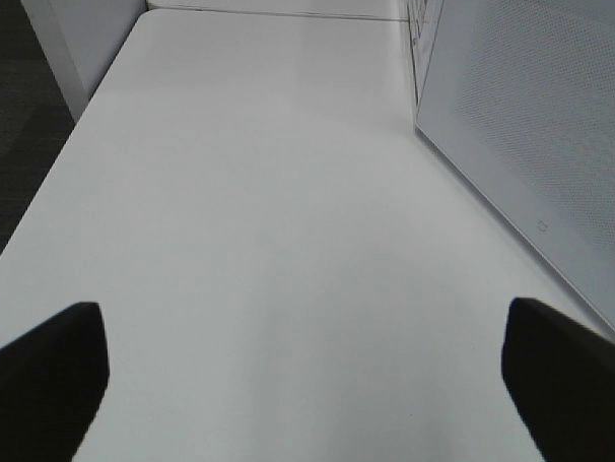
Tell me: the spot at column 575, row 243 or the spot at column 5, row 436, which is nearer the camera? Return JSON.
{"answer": "spot at column 5, row 436"}

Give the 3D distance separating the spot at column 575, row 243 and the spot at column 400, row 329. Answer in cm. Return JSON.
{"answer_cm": 14.1}

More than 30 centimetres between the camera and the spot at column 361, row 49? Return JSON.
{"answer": true}

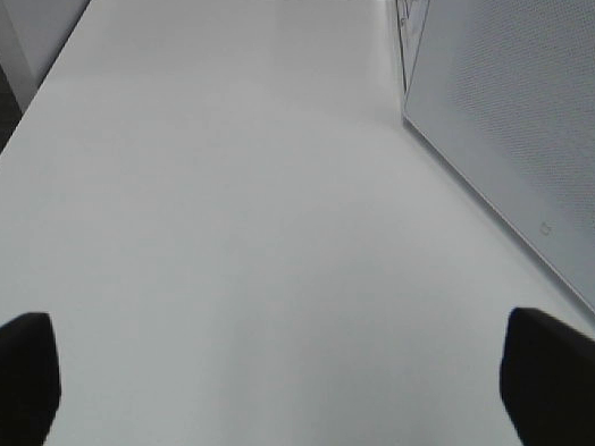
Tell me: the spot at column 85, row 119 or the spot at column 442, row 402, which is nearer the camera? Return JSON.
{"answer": "spot at column 442, row 402"}

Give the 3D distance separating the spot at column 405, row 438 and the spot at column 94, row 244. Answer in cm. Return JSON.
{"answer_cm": 25.5}

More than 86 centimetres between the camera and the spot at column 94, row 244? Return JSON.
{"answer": false}

